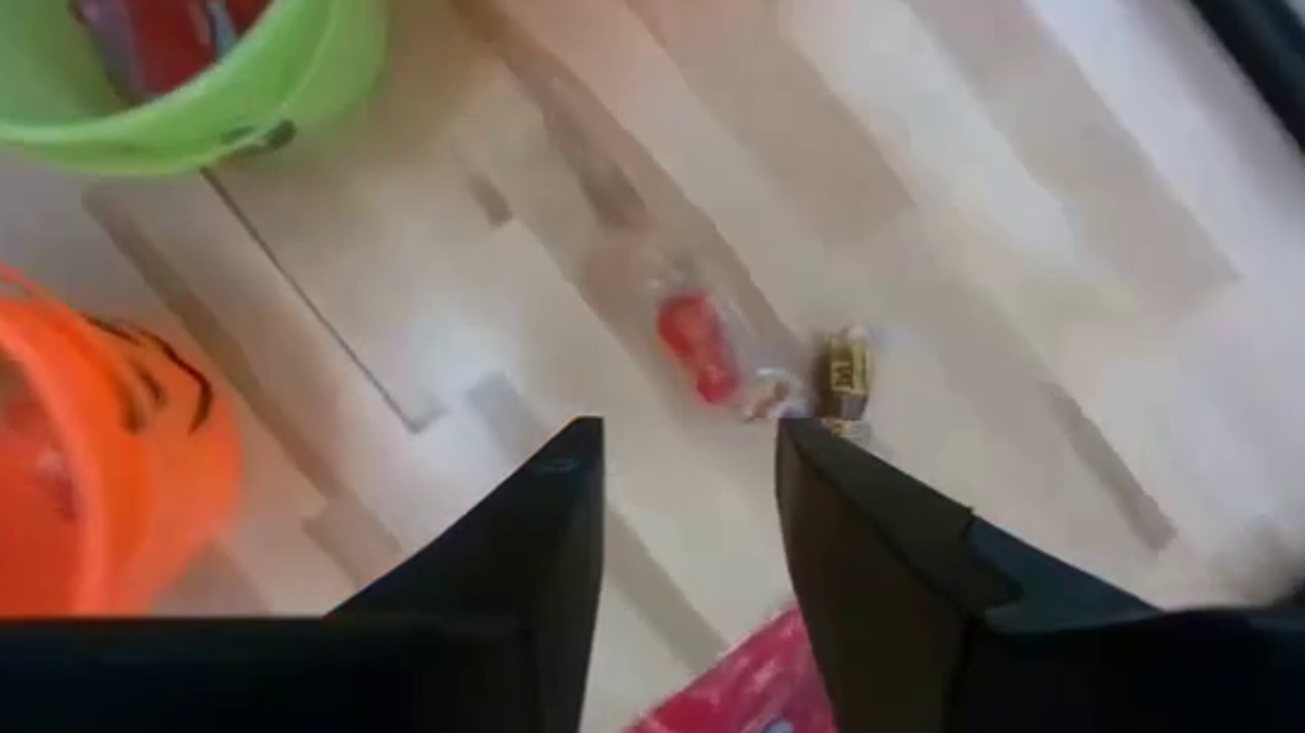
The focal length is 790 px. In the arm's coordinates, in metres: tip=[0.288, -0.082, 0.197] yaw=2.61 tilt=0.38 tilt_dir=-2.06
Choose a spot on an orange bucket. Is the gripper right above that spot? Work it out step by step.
Orange bucket: at (44, 498)
Spot straight below the gripper: (674, 388)
Error right in the picture ≈ -0.240 m
Error up in the picture ≈ -0.042 m
Picture right, in the arm's axes = (cos(yaw), sin(yaw)) = (cos(2.61), sin(2.61)) = (-0.862, 0.507)
Picture up, in the arm's axes = (-sin(yaw), cos(yaw)) = (-0.507, -0.862)
Move = error right × picture right + error up × picture up = -0.240 × (-0.862, 0.507) + (-0.042) × (-0.507, -0.862) = (0.228, -0.085) m
Target = tip + move = (0.288, -0.082) + (0.228, -0.085) = (0.516, -0.167) m
Distance to move = √(0.228² + (-0.085)²) = 0.243 m
Lined up (within 0.02 m)? 0.243 ≥ 0.02, so no
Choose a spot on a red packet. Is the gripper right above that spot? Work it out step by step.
Red packet: at (748, 714)
Spot straight below the gripper: (674, 388)
Error right in the picture ≈ 0.031 m
Error up in the picture ≈ -0.133 m
Picture right, in the arm's axes = (cos(yaw), sin(yaw)) = (cos(2.61), sin(2.61)) = (-0.862, 0.507)
Picture up, in the arm's axes = (-sin(yaw), cos(yaw)) = (-0.507, -0.862)
Move = error right × picture right + error up × picture up = 0.031 × (-0.862, 0.507) + (-0.133) × (-0.507, -0.862) = (0.041, 0.130) m
Target = tip + move = (0.288, -0.082) + (0.041, 0.130) = (0.329, 0.048) m
Distance to move = √(0.041² + 0.130²) = 0.136 m
Lined up (within 0.02 m)? 0.136 ≥ 0.02, so no
